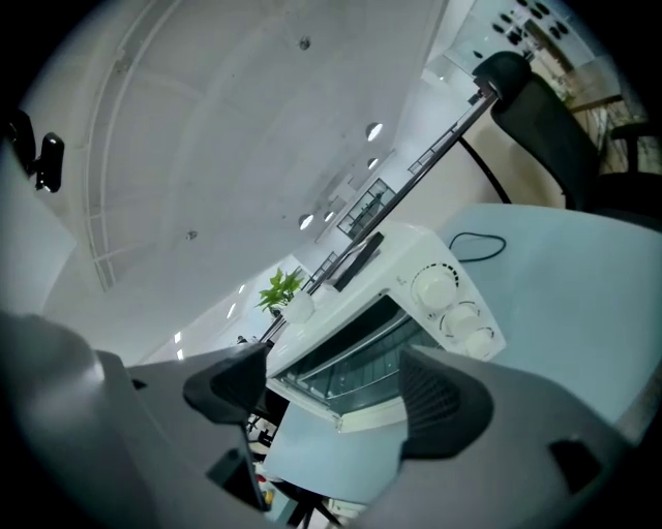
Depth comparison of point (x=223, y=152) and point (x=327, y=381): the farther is point (x=223, y=152).
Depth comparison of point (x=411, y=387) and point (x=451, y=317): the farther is point (x=451, y=317).
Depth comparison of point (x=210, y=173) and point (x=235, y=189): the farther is point (x=235, y=189).
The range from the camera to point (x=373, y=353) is forty-two centimetres.
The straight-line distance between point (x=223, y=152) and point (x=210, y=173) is forty-one centimetres.
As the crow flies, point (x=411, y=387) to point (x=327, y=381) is thirty-nine centimetres.
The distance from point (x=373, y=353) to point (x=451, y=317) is thirty-three centimetres.
